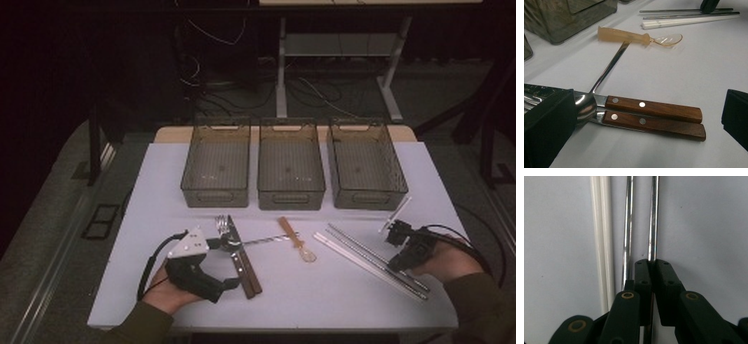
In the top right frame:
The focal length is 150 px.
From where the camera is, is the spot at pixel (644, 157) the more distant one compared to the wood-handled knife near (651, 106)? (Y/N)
N.
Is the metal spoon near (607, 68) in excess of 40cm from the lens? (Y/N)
N.
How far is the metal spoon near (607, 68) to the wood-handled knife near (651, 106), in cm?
About 7.9cm, straight-line.
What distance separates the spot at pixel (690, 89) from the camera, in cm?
19.1cm.
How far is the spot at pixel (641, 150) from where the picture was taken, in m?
I'd estimate 0.136m.
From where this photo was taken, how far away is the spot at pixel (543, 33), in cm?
Roughly 20.8cm from the viewpoint.
